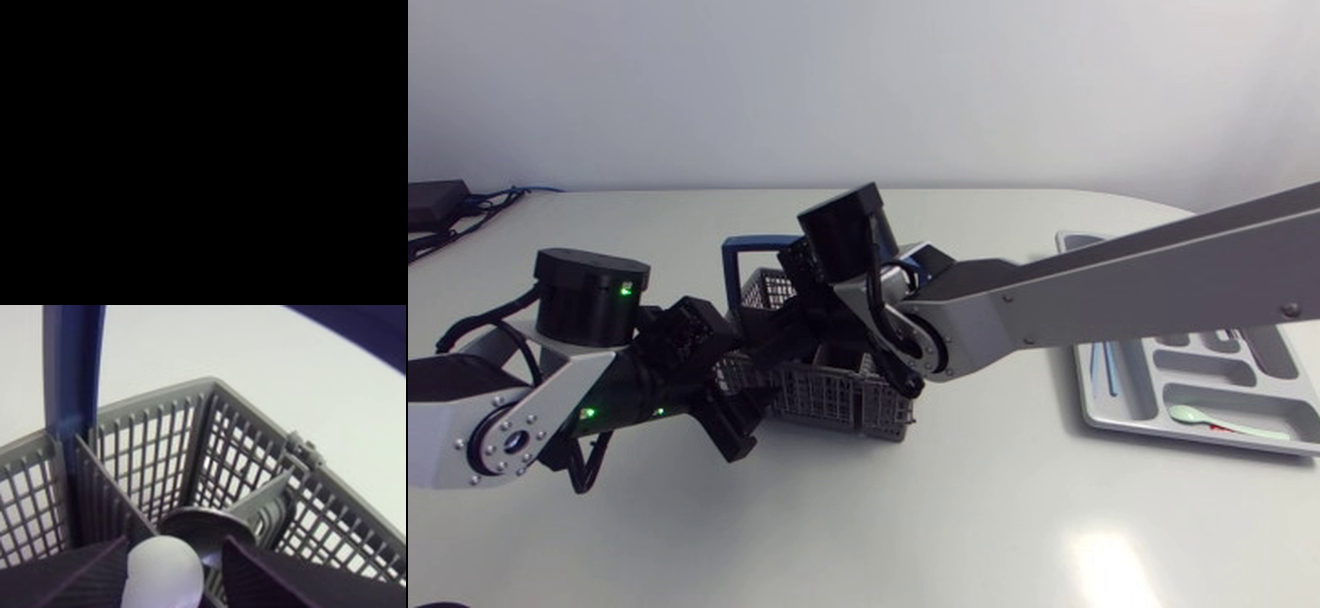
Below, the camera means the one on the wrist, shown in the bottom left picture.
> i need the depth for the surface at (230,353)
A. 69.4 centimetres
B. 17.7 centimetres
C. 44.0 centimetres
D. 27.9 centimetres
C. 44.0 centimetres
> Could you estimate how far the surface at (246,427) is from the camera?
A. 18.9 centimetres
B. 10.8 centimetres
A. 18.9 centimetres
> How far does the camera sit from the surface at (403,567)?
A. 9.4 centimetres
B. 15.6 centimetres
B. 15.6 centimetres
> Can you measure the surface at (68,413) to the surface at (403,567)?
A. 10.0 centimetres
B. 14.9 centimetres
B. 14.9 centimetres
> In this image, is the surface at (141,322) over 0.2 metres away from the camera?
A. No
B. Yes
B. Yes
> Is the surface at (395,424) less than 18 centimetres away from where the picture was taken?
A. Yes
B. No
B. No
